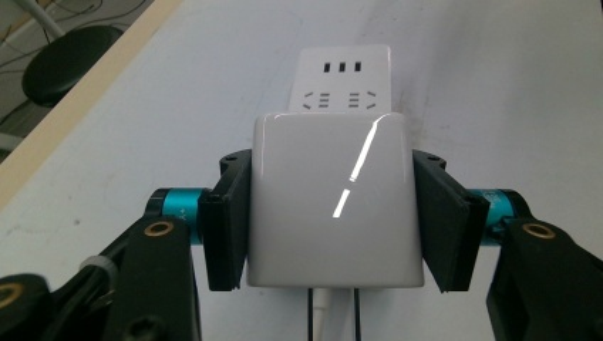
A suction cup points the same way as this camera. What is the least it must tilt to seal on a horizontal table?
32 degrees
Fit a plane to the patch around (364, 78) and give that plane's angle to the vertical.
89 degrees
